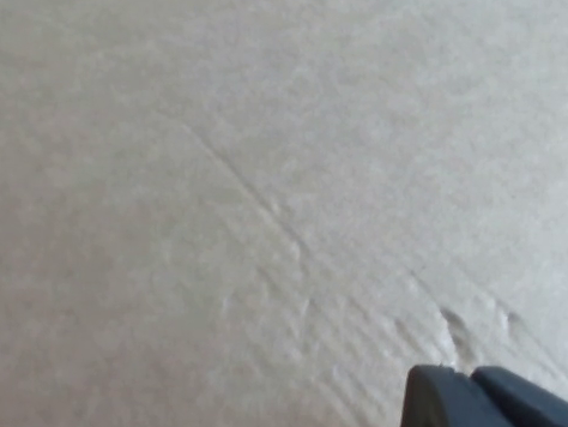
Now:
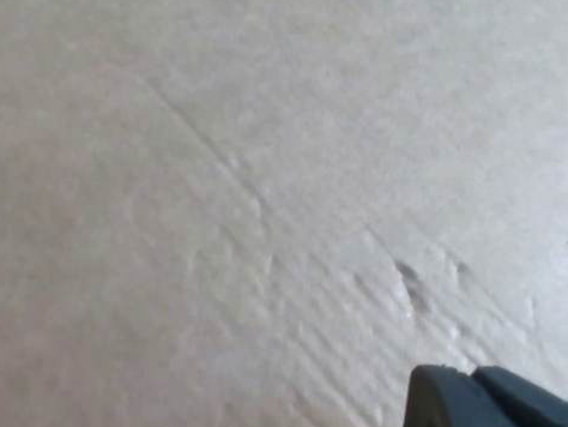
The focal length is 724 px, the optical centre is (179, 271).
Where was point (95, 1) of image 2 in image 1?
[149, 57]
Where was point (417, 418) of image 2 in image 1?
on the gripper
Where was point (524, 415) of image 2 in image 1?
on the gripper
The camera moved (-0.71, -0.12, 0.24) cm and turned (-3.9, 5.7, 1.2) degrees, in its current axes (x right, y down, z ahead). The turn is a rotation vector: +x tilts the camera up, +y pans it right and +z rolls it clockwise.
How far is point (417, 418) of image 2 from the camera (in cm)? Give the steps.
In image 1: it moves with the camera, so can't triangulate
Estimated depth ~ 11.0 cm
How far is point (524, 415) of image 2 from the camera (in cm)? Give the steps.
In image 1: it moves with the camera, so can't triangulate
Estimated depth ~ 9.7 cm
